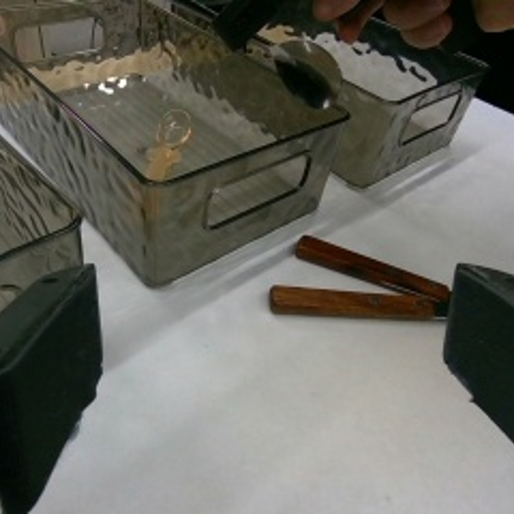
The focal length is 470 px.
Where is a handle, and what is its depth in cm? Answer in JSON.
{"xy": [292, 300], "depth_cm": 26.7}
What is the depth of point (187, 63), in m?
0.41
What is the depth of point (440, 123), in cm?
40.0
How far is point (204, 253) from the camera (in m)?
0.28
